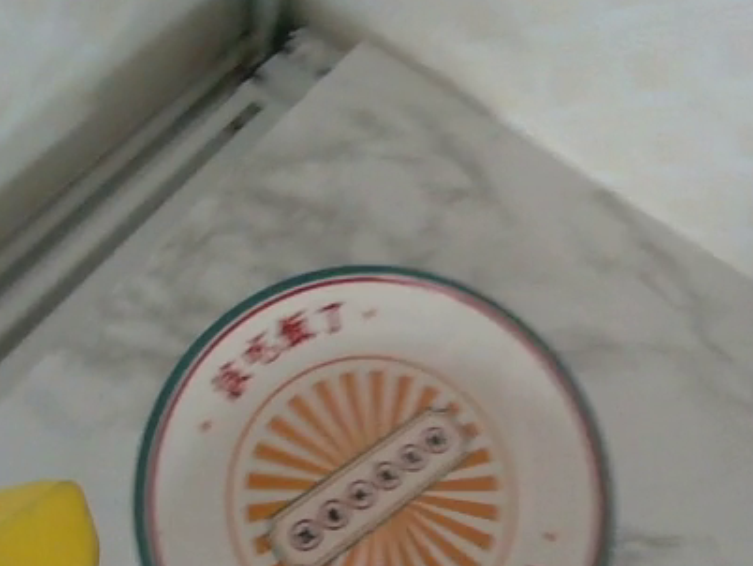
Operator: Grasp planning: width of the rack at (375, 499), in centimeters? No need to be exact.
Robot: About 3cm, judging by the image.
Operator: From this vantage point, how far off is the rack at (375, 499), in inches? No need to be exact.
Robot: Maybe 13in.
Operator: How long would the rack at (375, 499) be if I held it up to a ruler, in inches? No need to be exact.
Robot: 4in.
